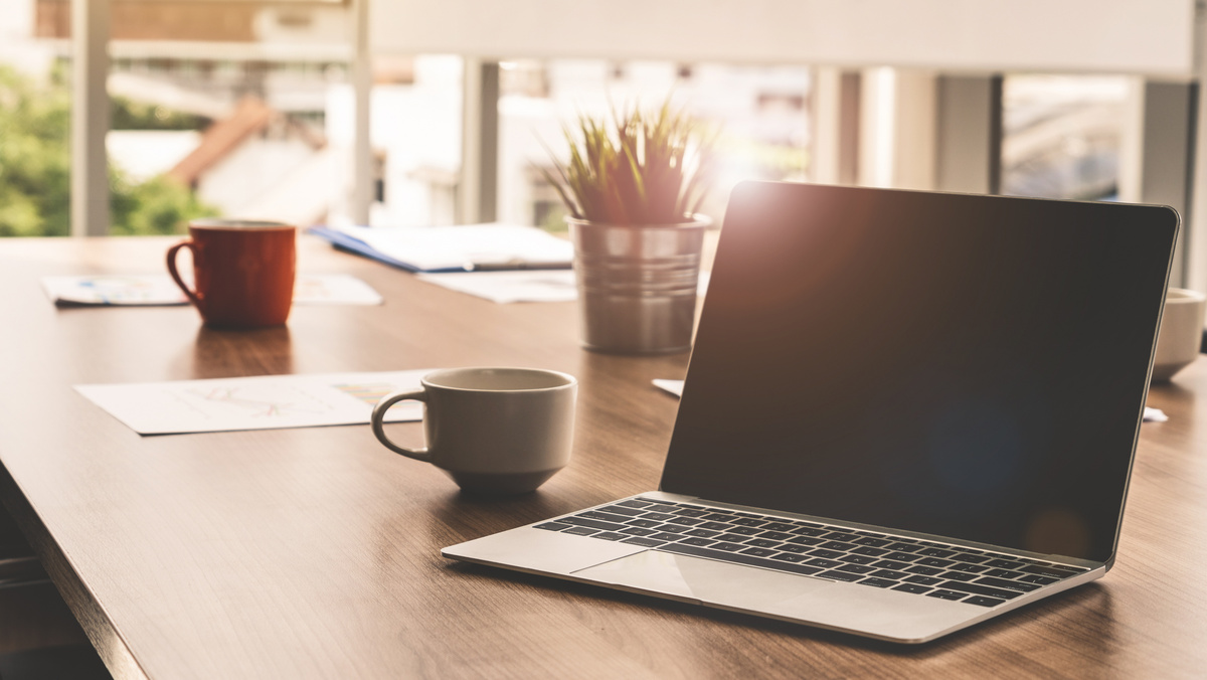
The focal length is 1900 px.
**Find the distance between the white ceramic cup at [491, 427] and the camera. Report lengths in centimeters. A rough figure will do.**
108

**what depth is the gray plant pot at [638, 284] at
Report lengths in centimeters. A rough figure will do.**
158

**Along the viewing direction, how far away is the laptop key at [740, 558]? Report lengths in centimeters. A rough figure will do.**
96

